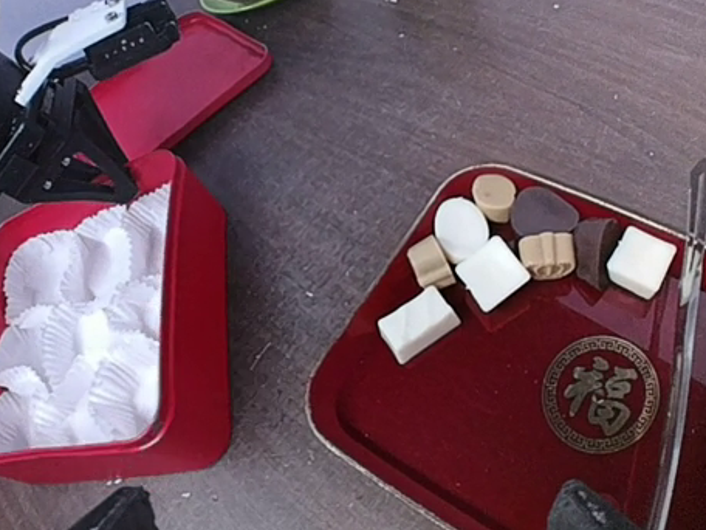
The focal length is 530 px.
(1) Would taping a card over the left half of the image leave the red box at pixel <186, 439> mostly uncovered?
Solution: No.
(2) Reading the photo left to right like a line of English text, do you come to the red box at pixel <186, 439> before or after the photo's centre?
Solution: Before.
